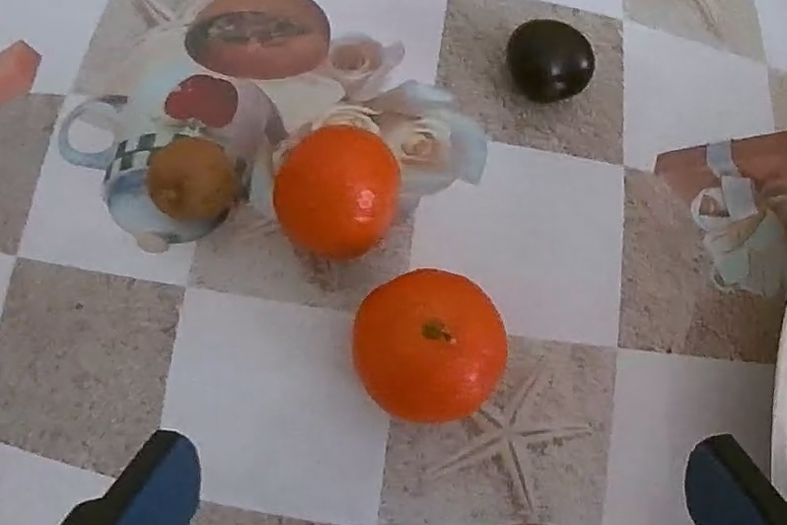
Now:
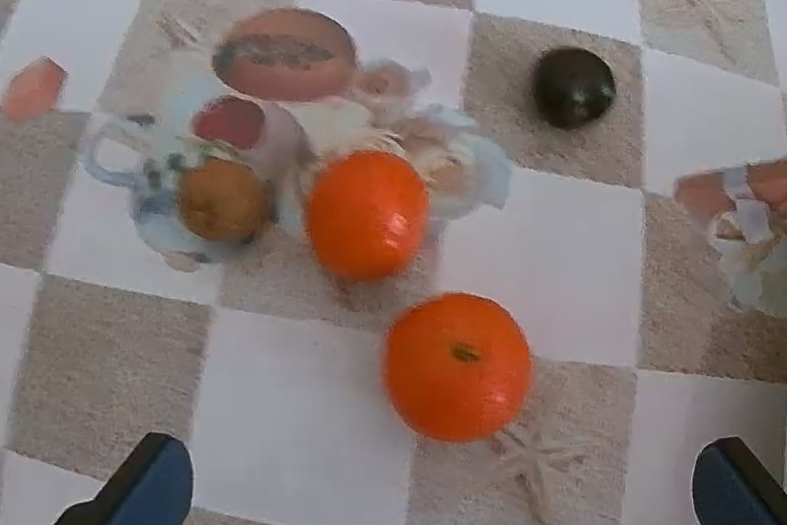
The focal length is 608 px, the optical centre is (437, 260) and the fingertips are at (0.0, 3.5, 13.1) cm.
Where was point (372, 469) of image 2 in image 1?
[344, 451]
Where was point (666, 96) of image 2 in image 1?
[647, 70]
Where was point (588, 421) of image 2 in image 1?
[568, 402]
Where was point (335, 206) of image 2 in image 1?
[306, 183]
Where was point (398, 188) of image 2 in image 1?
[370, 164]
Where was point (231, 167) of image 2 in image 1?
[203, 146]
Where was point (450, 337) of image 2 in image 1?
[422, 315]
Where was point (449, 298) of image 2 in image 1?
[421, 275]
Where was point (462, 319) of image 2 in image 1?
[435, 296]
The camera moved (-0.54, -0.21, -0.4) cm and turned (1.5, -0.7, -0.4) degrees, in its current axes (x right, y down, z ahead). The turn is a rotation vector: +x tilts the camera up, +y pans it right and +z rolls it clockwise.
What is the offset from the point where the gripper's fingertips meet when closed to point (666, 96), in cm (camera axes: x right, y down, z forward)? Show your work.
Match in image 1: (647, 70)
Lens distortion: too large to triangulate
Depth by eye ~ 21.2 cm
Right of the camera ~ 8.6 cm
Down from the camera ~ -6.2 cm
Offset = (right, down, depth) - fingertips = (8.6, -6.2, 21.2) - (0.0, 3.5, 13.1) = (8.6, -9.7, 8.1) cm
Would closing now pinch that exact spot? no
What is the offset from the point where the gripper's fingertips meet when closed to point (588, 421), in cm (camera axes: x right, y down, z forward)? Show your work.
Match in image 1: (568, 402)
Lens distortion: too large to triangulate
Depth by eye ~ 17.7 cm
Right of the camera ~ 4.6 cm
Down from the camera ~ 4.9 cm
Offset = (right, down, depth) - fingertips = (4.6, 4.9, 17.7) - (0.0, 3.5, 13.1) = (4.6, 1.4, 4.6) cm
Would closing now pinch that exact spot? no
